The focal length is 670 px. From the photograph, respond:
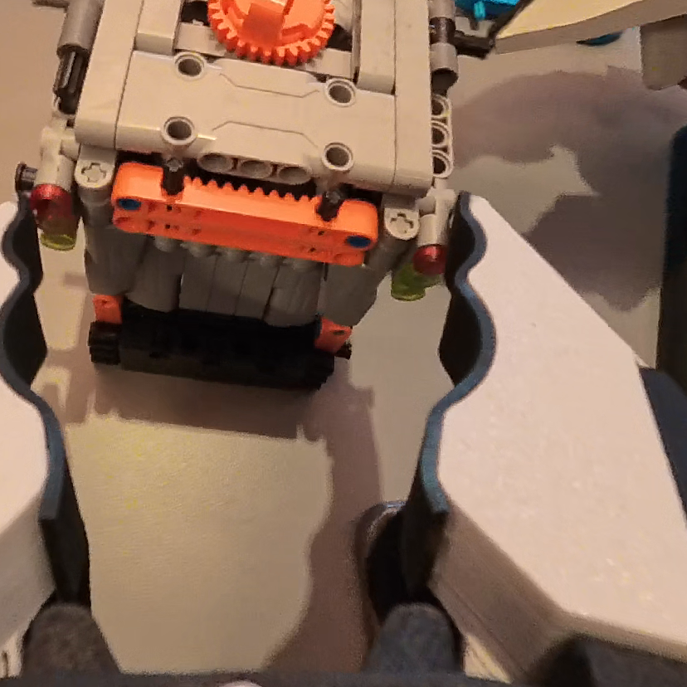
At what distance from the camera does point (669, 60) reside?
0.199 m

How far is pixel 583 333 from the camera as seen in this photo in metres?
0.099

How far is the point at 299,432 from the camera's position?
0.720 feet

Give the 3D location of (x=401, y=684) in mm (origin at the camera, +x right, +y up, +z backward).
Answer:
(4, -26, -56)

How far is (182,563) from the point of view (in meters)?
0.197

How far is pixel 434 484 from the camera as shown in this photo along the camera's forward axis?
0.251 ft

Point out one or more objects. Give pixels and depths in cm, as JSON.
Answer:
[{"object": "grey brick-built block model", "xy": [251, 106], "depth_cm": 12.9}, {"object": "orange gear", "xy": [269, 20], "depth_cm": 13.2}]

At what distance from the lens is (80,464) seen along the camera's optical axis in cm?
19.7

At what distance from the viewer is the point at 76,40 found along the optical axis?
127mm

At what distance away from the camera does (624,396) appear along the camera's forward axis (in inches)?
3.55
